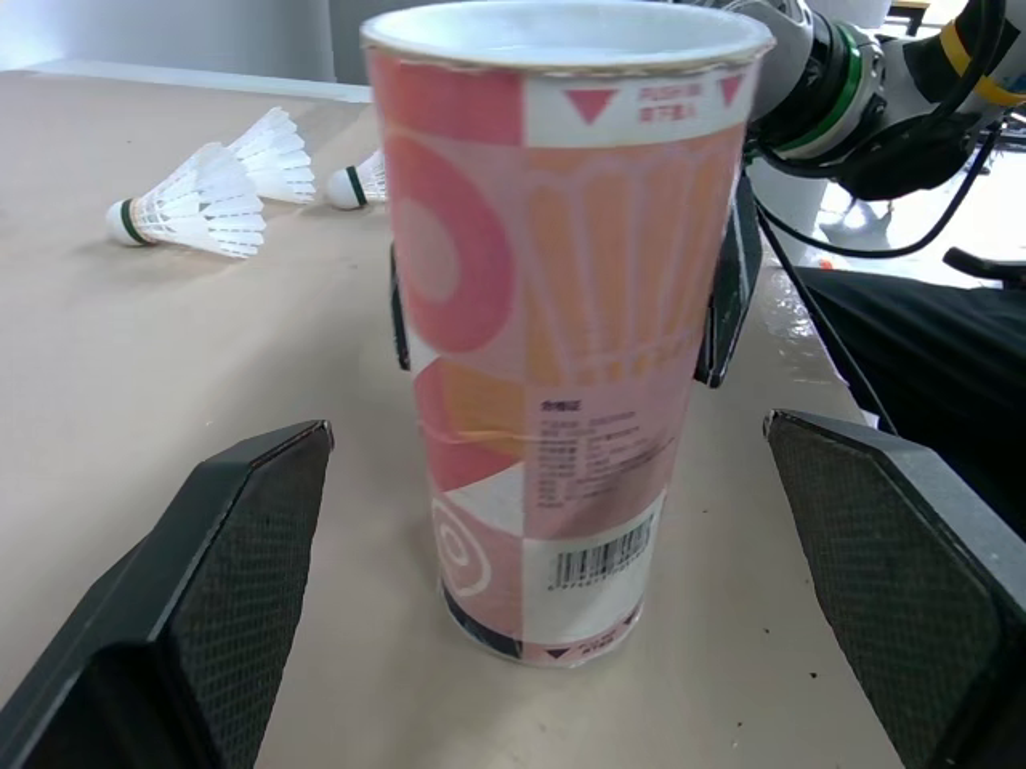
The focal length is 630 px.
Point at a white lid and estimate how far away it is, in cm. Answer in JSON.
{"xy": [550, 24], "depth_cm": 11.8}
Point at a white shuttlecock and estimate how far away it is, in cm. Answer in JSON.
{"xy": [204, 209], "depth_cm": 33.6}
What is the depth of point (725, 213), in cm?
10.8
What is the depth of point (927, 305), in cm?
86.3
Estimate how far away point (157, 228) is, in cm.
33.5
